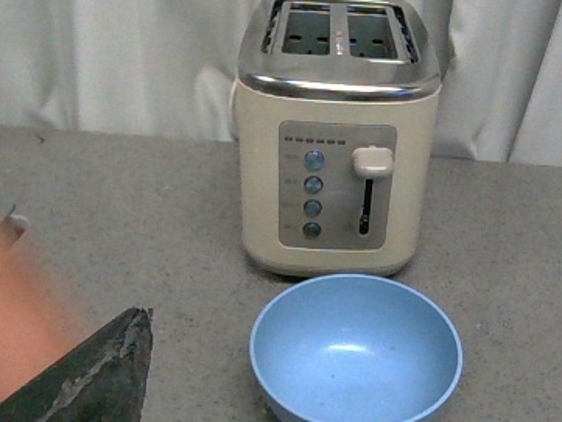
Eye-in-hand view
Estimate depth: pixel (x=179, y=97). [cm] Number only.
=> 73.3
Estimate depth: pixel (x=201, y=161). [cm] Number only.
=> 70.7
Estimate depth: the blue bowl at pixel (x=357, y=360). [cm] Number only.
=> 44.4
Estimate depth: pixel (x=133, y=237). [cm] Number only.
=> 58.2
